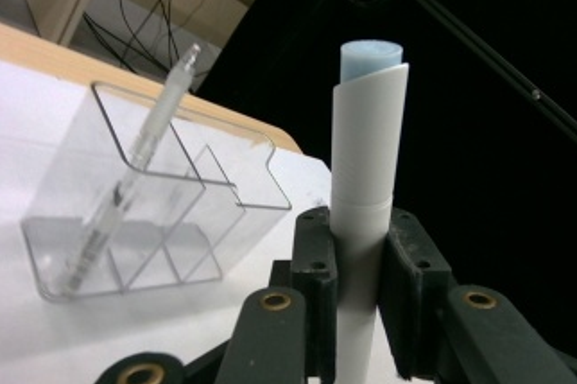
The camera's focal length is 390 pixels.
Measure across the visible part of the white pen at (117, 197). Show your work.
True span ≈ 15.1 cm
Edges: (65, 294), (199, 48)
Span in the image = √((199 − 65)² + (294 − 48)²) = 280 px
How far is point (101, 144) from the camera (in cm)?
17.4
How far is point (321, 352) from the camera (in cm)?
7.9
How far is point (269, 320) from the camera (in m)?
0.065
